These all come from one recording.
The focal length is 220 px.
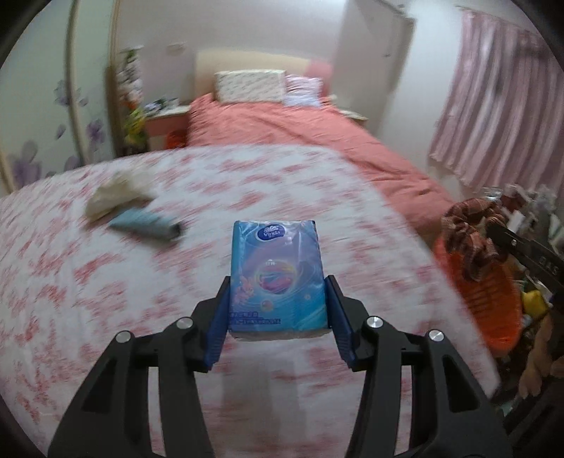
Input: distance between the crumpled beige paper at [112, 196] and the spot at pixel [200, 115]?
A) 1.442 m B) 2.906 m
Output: A) 1.442 m
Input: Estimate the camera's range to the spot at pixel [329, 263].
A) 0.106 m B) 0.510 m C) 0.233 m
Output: C) 0.233 m
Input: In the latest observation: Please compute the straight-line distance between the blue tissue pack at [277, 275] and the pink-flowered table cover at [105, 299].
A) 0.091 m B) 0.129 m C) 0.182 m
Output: C) 0.182 m
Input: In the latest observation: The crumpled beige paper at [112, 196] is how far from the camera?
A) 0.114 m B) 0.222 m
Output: B) 0.222 m
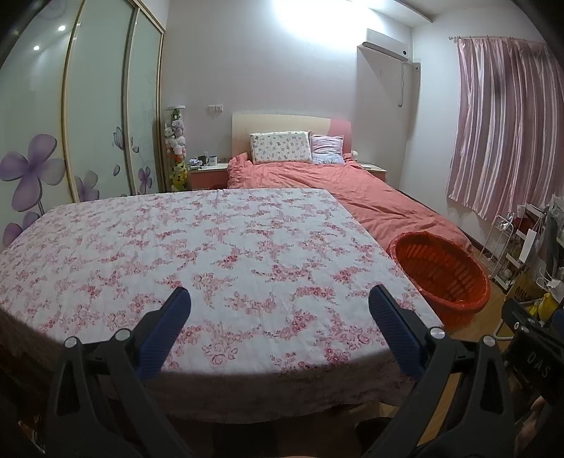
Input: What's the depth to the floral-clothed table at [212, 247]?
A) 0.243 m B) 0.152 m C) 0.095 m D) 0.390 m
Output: D) 0.390 m
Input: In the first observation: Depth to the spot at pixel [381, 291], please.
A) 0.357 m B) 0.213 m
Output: B) 0.213 m
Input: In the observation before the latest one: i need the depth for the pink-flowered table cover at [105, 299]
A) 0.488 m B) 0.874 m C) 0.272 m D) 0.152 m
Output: D) 0.152 m
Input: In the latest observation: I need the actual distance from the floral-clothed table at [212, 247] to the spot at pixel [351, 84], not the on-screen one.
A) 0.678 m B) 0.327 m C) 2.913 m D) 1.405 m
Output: C) 2.913 m
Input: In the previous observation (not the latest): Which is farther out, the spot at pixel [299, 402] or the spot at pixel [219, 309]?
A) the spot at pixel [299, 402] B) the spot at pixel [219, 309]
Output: A) the spot at pixel [299, 402]
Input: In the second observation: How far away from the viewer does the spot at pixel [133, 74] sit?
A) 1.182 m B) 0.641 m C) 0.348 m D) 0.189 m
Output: A) 1.182 m
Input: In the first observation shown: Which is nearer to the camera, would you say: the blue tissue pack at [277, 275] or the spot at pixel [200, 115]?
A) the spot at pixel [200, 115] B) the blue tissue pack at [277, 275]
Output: B) the blue tissue pack at [277, 275]
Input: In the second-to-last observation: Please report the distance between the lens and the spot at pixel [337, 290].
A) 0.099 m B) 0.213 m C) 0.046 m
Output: A) 0.099 m
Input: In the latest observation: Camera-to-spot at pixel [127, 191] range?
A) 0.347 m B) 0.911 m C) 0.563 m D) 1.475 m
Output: D) 1.475 m
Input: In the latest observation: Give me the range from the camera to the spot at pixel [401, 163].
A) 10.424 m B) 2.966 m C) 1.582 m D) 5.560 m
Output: B) 2.966 m
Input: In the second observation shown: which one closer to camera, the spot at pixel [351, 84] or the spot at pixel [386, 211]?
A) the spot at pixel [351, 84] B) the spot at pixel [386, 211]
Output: B) the spot at pixel [386, 211]
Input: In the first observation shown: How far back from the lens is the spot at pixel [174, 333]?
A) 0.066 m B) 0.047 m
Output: A) 0.066 m
